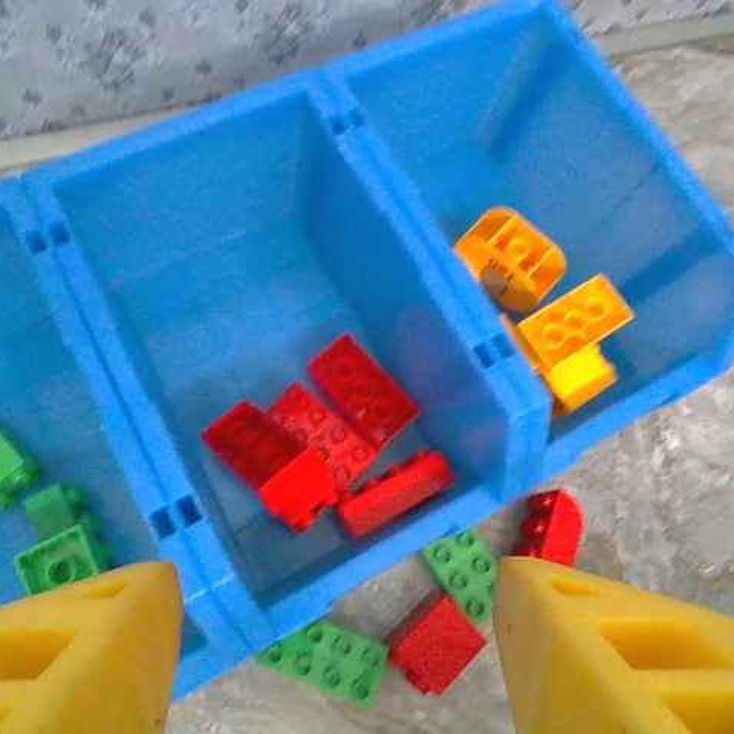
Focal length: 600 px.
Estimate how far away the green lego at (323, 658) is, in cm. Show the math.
Real span ≈ 3.1 cm
Endpoints: (313, 685), (336, 625)
Span in the image = √((336 − 313)² + (685 − 625)²) = 64 px
Distance from the camera = focal length × real span ÷ span in the image = 600 × 3.1 ÷ 64 = 29.1 cm
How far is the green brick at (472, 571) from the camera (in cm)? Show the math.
Real span ≈ 3.1 cm
Endpoints: (445, 589), (493, 559)
Span in the image = √((493 − 445)² + (589 − 559)²) = 57 px
Distance from the camera = focal length × real span ÷ span in the image = 600 × 3.1 ÷ 57 = 32.6 cm
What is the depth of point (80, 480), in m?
0.337
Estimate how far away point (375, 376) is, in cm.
34.8
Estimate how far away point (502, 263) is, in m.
0.361
